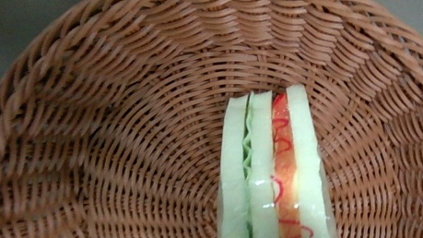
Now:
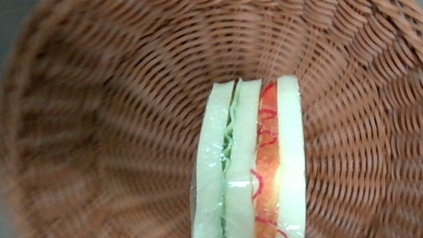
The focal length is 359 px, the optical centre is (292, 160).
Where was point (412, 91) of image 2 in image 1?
[420, 127]
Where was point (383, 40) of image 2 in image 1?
[387, 76]
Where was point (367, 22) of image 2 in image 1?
[369, 59]
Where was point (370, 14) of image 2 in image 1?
[372, 50]
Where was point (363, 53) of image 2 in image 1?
[365, 89]
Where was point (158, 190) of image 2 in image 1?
out of view
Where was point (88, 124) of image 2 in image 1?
[75, 181]
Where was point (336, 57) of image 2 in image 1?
[337, 94]
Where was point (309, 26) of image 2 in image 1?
[306, 63]
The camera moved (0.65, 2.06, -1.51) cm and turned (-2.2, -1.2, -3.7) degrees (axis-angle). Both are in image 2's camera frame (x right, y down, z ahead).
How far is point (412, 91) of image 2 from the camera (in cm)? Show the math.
In image 1: (420, 127)
Lens distortion: small
With the camera's turn undone = (420, 127) rotated by (2.2, 1.2, 3.7) degrees = (431, 121)
Disparity in y = 121 - 91 = 30 px
Pixels from centre = 121 - 160 = -39 px
Depth = (focal length * move down - pixels from centre * move ahead) / disparity = (359 * 2.06 - (-39) * (-1.51)) / 30 = (739.54 - 58.89) / 30 = 680.65 / 30 = 22.7 cm
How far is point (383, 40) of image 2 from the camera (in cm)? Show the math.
In image 1: (387, 76)
Lens distortion: small
With the camera's turn undone = (387, 76) rotated by (2.2, 1.2, 3.7) degrees = (402, 67)
Disparity in y = 67 - 40 = 27 px
Pixels from centre = 67 - 160 = -93 px
Depth = (focal length * move down - pixels from centre * move ahead) / disparity = (359 * 2.06 - (-93) * (-1.51)) / 27 = (739.54 - 140.43) / 27 = 599.11 / 27 = 22.2 cm
